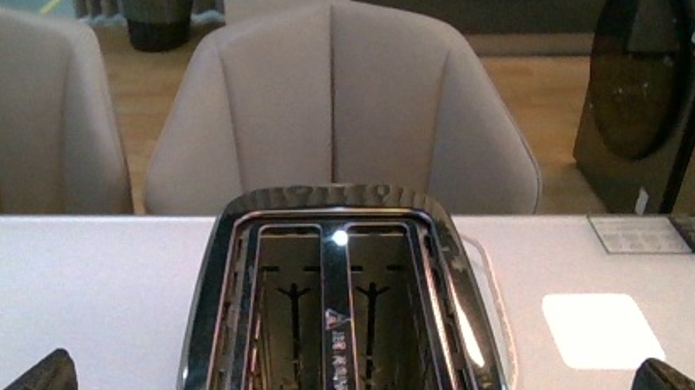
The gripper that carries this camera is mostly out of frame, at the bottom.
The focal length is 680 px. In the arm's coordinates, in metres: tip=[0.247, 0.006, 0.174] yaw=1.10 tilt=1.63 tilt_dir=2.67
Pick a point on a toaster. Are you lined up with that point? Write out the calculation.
Toaster: pixel (339, 372)
Spot straight below the gripper: below the image
Offset right in the image ≈ 0.006 m
Offset up in the image ≈ 0.170 m
Image right, in the arm's axes = (cos(yaw), sin(yaw)) = (cos(1.10), sin(1.10)) = (0.454, 0.891)
Image up, in the arm's axes = (-sin(yaw), cos(yaw)) = (-0.891, 0.454)
Move = offset right × image right + offset up × image up = 0.006 × (0.454, 0.891) + 0.170 × (-0.891, 0.454) = (-0.149, 0.083) m
New position = tip + move = (0.247, 0.006) + (-0.149, 0.083) = (0.098, 0.089) m
Distance to move = √((-0.149)² + 0.083²) = 0.171 m
Lined up (within 0.02 m)? 0.171 ≥ 0.02, so no
